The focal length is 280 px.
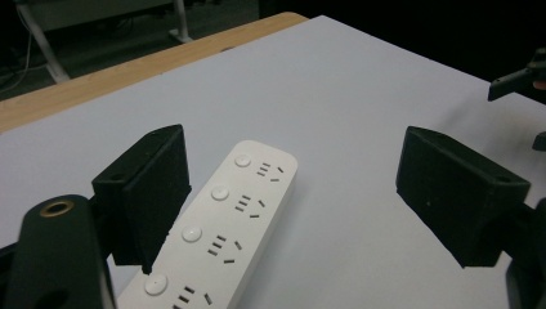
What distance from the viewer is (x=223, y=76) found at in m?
0.43

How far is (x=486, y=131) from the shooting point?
0.39 m

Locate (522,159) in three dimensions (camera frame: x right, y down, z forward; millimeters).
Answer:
(316, 6, 349)

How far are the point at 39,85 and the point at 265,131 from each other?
168.9 cm

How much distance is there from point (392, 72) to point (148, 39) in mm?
1915

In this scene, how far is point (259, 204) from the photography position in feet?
0.78

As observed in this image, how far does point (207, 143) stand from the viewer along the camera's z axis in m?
0.33

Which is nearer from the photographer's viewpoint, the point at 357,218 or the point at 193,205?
the point at 193,205

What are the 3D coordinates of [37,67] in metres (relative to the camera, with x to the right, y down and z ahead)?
(-1.334, -0.494, 1.578)

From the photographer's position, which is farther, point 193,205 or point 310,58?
point 310,58

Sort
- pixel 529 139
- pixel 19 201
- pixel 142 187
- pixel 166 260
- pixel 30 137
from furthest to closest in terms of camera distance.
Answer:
pixel 529 139, pixel 30 137, pixel 19 201, pixel 166 260, pixel 142 187

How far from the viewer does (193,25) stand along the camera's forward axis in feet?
7.00

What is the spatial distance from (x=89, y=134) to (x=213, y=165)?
0.15 meters

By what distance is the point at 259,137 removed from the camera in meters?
0.34

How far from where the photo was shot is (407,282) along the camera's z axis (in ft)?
0.76

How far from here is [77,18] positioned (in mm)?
1508

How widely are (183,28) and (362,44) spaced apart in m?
1.63
